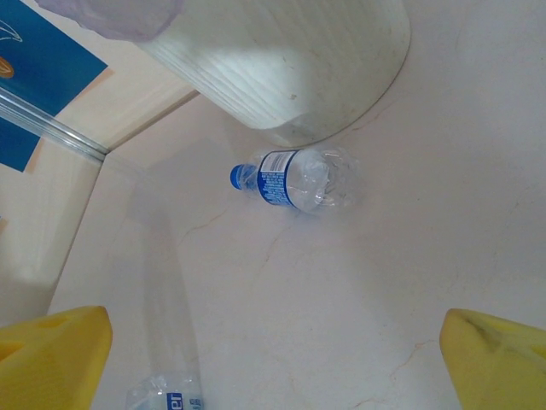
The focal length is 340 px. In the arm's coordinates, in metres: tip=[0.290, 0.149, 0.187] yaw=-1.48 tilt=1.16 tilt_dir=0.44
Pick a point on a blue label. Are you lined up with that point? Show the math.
Blue label: at (274, 166)
Spot straight below the gripper: (444, 377)
Gap right in the image: about -0.091 m
Gap up in the image: about 0.174 m
Image right, in the arm's axes = (cos(yaw), sin(yaw)) = (cos(-1.48), sin(-1.48)) = (0.091, -0.996)
Image up, in the arm's axes = (-sin(yaw), cos(yaw)) = (0.996, 0.091)
Move = gap right * image right + gap up * image up = -0.091 * (0.091, -0.996) + 0.174 * (0.996, 0.091) = (0.165, 0.106) m
Goal = tip + move = (0.290, 0.149) + (0.165, 0.106) = (0.455, 0.255) m
Length of the move = sqrt(0.165^2 + 0.106^2) = 0.196 m
Lined up (within 0.02 m)? 0.196 >= 0.02, so no
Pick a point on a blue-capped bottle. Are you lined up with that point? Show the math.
Blue-capped bottle: at (316, 179)
Spot straight below the gripper: (444, 377)
Gap right in the image: about -0.051 m
Gap up in the image: about 0.145 m
Image right, in the arm's axes = (cos(yaw), sin(yaw)) = (cos(-1.48), sin(-1.48)) = (0.091, -0.996)
Image up, in the arm's axes = (-sin(yaw), cos(yaw)) = (0.996, 0.091)
Move = gap right * image right + gap up * image up = -0.051 * (0.091, -0.996) + 0.145 * (0.996, 0.091) = (0.140, 0.064) m
Goal = tip + move = (0.290, 0.149) + (0.140, 0.064) = (0.430, 0.213) m
Length of the move = sqrt(0.140^2 + 0.064^2) = 0.154 m
Lined up (within 0.02 m)? 0.154 >= 0.02, so no
